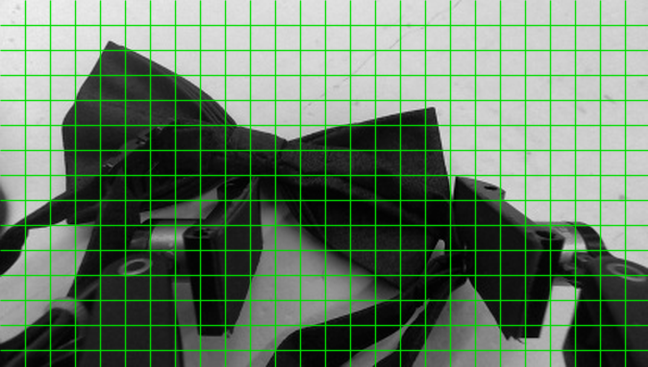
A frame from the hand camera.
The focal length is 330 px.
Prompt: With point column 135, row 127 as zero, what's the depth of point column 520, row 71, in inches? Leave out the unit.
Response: 1.8

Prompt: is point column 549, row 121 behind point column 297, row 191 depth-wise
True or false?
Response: True.

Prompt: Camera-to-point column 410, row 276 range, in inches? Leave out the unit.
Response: 3.7

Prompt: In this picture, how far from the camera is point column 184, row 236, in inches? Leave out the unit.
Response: 2.5

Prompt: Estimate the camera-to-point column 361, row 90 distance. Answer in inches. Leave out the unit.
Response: 5.2

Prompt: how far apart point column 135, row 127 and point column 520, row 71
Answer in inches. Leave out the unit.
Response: 5.9

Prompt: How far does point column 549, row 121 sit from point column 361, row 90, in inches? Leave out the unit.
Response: 3.0

